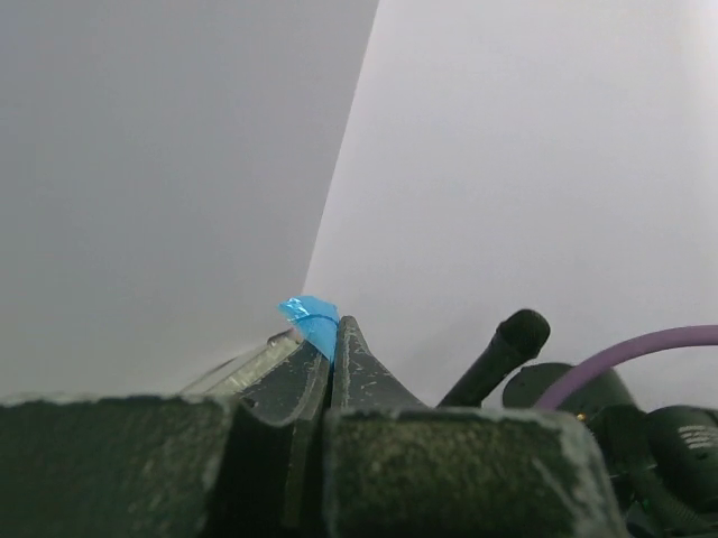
How much larger is the depth of the spot at <438, 249> than that of the spot at <230, 101>? Give it in centimeters. Just the number.
Answer:
23
Depth check: which is nearer the camera, the spot at <24, 183> or the spot at <712, 224>?
Answer:
spot at <24, 183>
The spot at <25, 241> — depth? Give it in centimeters. Just the number.
Answer:
39
